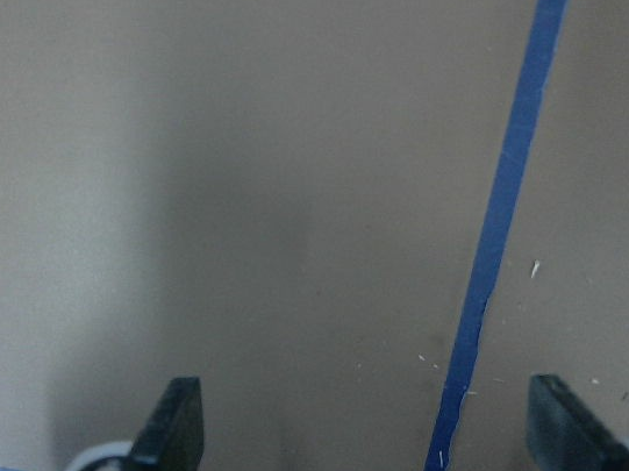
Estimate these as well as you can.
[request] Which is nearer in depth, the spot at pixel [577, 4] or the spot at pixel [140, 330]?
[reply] The spot at pixel [577, 4].
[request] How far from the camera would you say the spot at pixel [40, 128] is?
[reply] 200 millimeters.
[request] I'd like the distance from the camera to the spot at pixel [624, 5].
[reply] 182 millimeters.
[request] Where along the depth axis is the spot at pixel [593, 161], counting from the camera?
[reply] 193 millimeters.
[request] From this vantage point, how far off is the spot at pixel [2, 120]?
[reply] 200 millimeters.
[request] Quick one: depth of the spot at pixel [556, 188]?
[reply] 195 millimeters.
